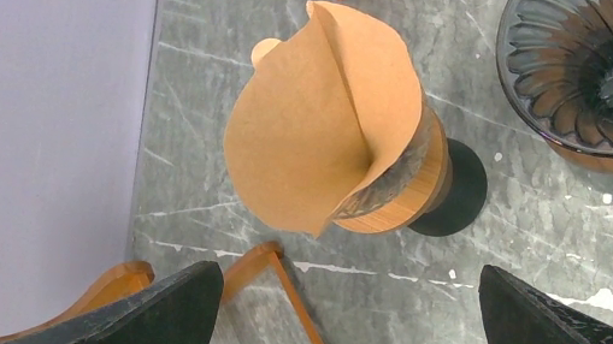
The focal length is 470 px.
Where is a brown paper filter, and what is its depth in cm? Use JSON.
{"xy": [326, 113], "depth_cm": 27.1}
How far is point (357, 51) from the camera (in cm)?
24.3
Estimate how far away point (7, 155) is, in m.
0.535
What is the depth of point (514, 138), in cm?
41.2
